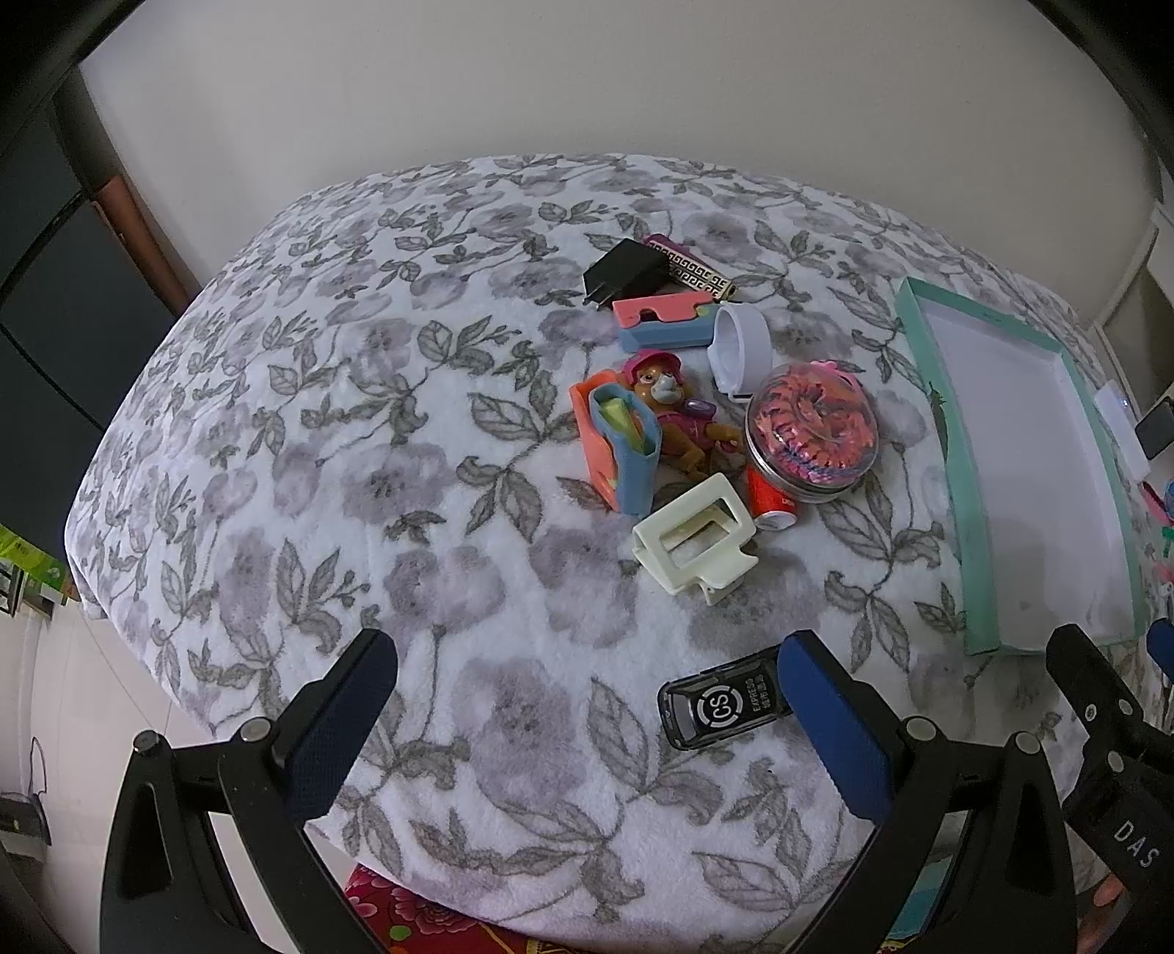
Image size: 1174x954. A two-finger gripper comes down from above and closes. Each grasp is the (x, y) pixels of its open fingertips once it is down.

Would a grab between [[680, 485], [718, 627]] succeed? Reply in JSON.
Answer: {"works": false, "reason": "blocked"}

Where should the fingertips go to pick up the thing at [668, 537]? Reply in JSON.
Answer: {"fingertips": [[635, 594], [756, 513]]}

